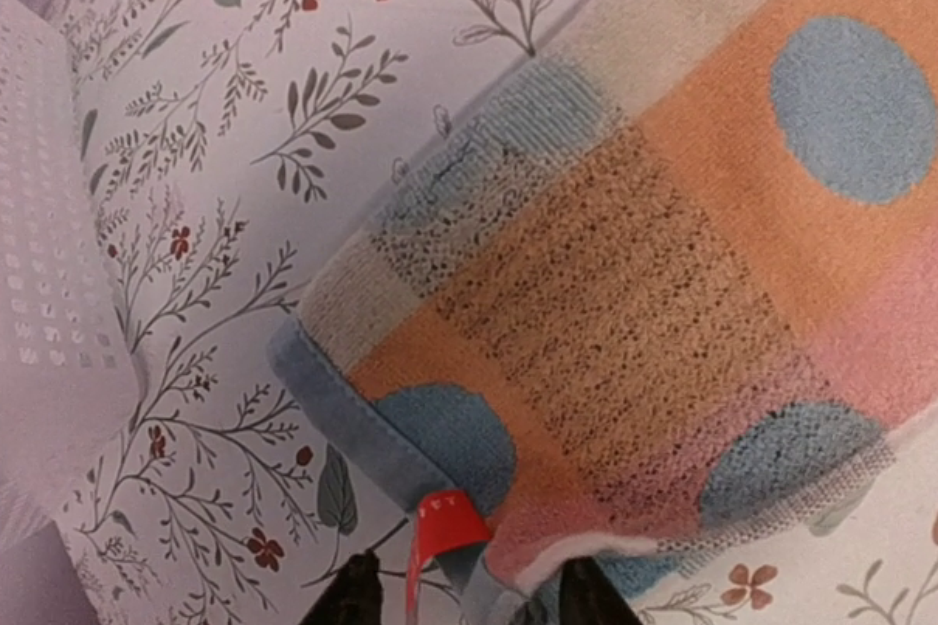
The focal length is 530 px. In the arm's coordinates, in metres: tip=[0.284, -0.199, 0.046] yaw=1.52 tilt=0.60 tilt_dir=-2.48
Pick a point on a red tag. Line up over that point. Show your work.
Red tag: pixel (450, 524)
Spot straight below the gripper: (512, 532)
Offset right in the picture ≈ -0.014 m
Offset up in the picture ≈ 0.001 m
Picture right, in the arm's axes = (cos(yaw), sin(yaw)) = (cos(1.52), sin(1.52)) = (0.051, 0.999)
Picture up, in the arm's axes = (-sin(yaw), cos(yaw)) = (-0.999, 0.051)
Move = offset right × picture right + offset up × picture up = -0.014 × (0.051, 0.999) + 0.001 × (-0.999, 0.051) = (-0.002, -0.014) m
New position = tip + move = (0.284, -0.199) + (-0.002, -0.014) = (0.282, -0.213) m
Distance to move = √((-0.002)² + (-0.014)²) = 0.014 m
Lined up to begin with (within 0.02 m)? 0.014 < 0.02, so yes
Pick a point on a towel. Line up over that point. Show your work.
Towel: pixel (656, 312)
Spot straight below the gripper: (512, 532)
Offset right in the picture ≈ 0.030 m
Offset up in the picture ≈ 0.052 m
Picture right, in the arm's axes = (cos(yaw), sin(yaw)) = (cos(1.52), sin(1.52)) = (0.051, 0.999)
Picture up, in the arm's axes = (-sin(yaw), cos(yaw)) = (-0.999, 0.051)
Move = offset right × picture right + offset up × picture up = 0.030 × (0.051, 0.999) + 0.052 × (-0.999, 0.051) = (-0.050, 0.033) m
New position = tip + move = (0.284, -0.199) + (-0.050, 0.033) = (0.234, -0.166) m
Distance to move = √((-0.050)² + 0.033²) = 0.060 m
Lined up to begin with (within 0.02 m)? 0.060 ≥ 0.02, so no
